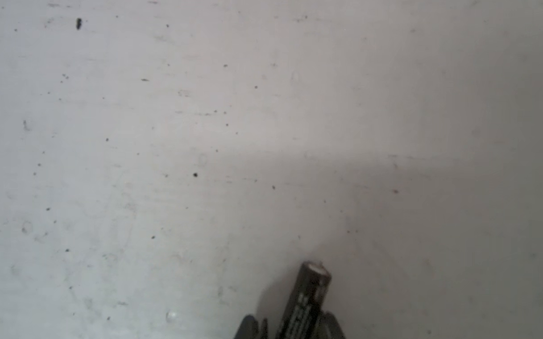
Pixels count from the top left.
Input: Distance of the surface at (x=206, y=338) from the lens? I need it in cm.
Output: 10.2 centimetres
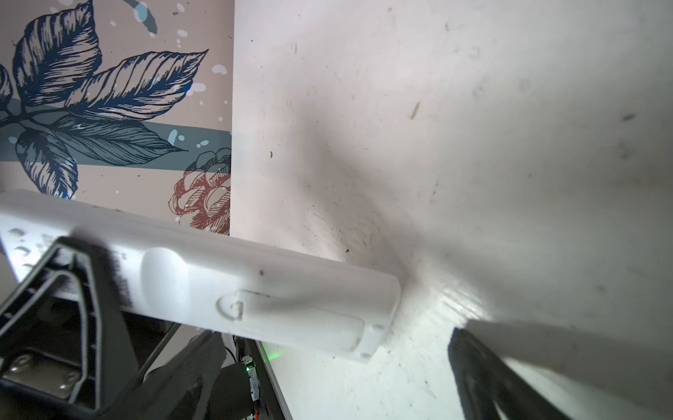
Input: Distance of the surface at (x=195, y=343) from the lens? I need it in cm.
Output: 8.2 centimetres
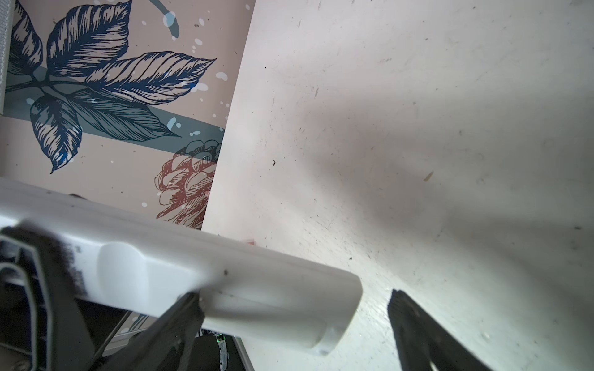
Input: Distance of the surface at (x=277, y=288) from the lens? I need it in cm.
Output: 8.6 centimetres
